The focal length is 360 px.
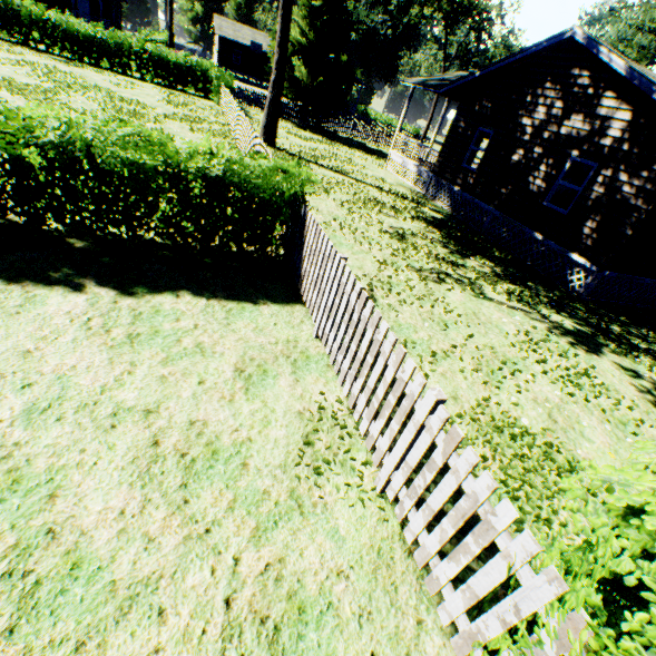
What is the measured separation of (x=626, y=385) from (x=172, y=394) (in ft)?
27.4

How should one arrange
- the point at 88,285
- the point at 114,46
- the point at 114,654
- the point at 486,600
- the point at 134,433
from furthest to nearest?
the point at 114,46 > the point at 88,285 > the point at 134,433 > the point at 486,600 > the point at 114,654

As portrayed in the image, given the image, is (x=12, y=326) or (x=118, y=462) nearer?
(x=118, y=462)

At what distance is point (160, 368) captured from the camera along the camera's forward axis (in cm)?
419

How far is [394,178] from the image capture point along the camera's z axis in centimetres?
2004

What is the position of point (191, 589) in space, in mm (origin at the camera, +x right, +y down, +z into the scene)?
(-982, 1880, 2591)

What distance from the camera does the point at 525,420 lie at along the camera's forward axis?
515 cm

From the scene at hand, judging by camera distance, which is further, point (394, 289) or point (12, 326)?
point (394, 289)

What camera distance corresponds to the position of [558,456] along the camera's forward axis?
4.80m

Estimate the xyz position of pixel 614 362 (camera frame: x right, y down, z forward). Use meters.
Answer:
(6.41, 0.77, 7.82)

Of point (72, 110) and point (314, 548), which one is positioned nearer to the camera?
point (314, 548)

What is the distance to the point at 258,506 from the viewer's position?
10.5 feet

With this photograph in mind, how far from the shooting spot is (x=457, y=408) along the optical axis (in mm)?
5053

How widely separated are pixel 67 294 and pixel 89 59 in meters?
27.2

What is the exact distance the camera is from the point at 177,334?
473 centimetres

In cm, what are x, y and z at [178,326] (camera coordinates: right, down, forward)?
(-201, -2, 487)

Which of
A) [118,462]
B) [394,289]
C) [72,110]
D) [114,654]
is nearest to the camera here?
[114,654]

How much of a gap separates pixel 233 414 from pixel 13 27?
99.3ft

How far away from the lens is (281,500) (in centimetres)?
329

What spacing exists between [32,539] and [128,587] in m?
0.78

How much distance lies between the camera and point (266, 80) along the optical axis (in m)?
53.6

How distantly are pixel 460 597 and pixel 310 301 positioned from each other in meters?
4.18

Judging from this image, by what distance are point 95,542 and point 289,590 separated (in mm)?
1480
